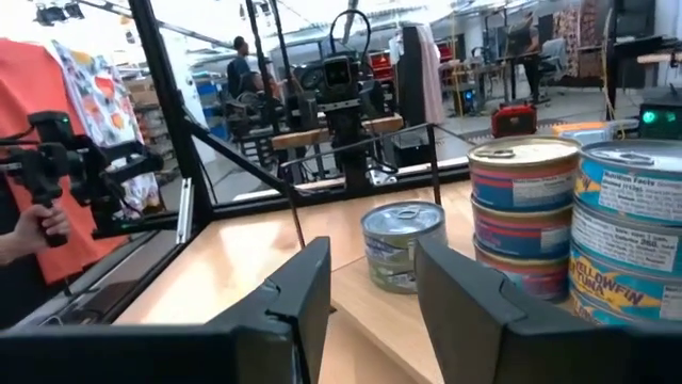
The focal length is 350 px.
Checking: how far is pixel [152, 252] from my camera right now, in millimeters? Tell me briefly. Seen from the camera, pixel [152, 252] lies at a depth of 726 mm.
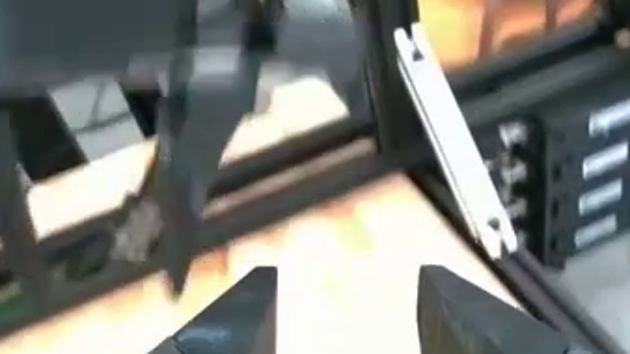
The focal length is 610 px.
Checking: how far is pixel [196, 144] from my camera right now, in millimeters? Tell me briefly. Seen from the camera, pixel [196, 144] lies at a depth of 195 mm.
